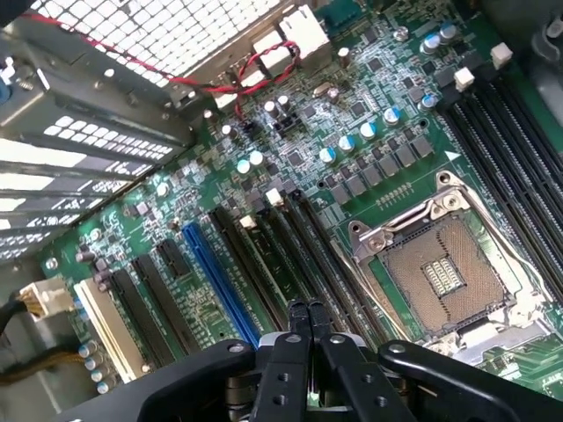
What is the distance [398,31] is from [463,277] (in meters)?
0.14

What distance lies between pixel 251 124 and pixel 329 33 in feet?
0.23

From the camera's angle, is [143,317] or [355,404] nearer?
[355,404]

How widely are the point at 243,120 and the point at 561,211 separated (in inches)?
7.16

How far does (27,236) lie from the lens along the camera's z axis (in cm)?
21.0

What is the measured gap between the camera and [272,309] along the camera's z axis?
201mm

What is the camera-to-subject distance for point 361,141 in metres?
0.20

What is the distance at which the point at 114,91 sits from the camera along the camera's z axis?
15.4 centimetres

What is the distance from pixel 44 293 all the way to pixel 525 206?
287 millimetres

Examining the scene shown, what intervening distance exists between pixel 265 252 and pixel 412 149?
0.333ft

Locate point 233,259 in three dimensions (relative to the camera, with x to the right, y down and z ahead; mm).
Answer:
(-28, 27, 207)

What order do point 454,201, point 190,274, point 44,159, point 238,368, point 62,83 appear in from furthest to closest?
point 190,274
point 454,201
point 44,159
point 62,83
point 238,368

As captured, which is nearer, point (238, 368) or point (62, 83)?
point (238, 368)

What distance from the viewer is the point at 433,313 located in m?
0.19

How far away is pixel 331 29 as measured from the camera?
0.20 metres

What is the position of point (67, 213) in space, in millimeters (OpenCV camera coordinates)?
(-132, -1, 213)

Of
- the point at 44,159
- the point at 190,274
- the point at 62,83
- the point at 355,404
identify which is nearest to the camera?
the point at 355,404

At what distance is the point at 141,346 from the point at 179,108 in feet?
0.51

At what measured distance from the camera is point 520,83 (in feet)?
0.60

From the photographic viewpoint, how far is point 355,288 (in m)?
0.20

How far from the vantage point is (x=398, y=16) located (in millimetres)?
194

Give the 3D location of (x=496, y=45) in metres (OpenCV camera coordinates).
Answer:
(0.117, -0.092, 0.185)

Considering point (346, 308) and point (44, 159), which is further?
point (346, 308)
